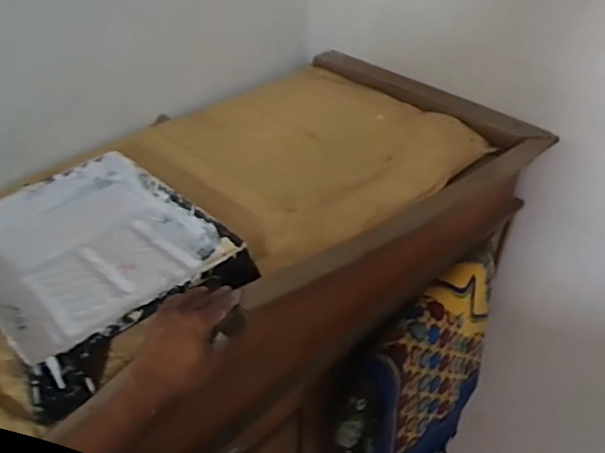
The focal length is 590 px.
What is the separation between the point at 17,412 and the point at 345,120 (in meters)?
0.807

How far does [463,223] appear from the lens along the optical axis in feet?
3.258

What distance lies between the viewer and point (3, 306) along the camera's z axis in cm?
71.0

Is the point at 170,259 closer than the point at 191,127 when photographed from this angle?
Yes

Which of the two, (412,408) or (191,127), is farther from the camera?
(191,127)

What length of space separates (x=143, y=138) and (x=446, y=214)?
23.66 inches

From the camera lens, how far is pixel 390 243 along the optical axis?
0.804 m

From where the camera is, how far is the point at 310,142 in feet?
3.791

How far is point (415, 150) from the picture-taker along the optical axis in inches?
43.24

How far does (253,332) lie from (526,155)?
0.615 meters

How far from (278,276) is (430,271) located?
38.1 cm

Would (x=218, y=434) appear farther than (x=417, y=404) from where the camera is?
No

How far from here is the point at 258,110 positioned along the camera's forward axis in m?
1.252

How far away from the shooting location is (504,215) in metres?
1.128

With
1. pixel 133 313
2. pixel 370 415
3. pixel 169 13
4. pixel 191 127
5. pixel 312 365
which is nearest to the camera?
pixel 133 313

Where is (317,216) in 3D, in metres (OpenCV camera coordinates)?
(0.022, -0.014, 0.881)

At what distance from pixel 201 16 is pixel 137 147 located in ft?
0.931

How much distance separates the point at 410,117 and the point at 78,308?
76.3cm

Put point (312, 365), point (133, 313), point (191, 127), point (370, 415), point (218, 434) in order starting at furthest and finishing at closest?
point (191, 127) > point (370, 415) > point (312, 365) > point (218, 434) > point (133, 313)

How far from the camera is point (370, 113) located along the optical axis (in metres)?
1.215

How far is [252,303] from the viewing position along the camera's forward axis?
0.650 metres

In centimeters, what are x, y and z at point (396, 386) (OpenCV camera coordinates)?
(14.2, 24.4, 90.2)

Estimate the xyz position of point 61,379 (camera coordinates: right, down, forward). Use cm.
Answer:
(-25.1, 16.0, 60.3)
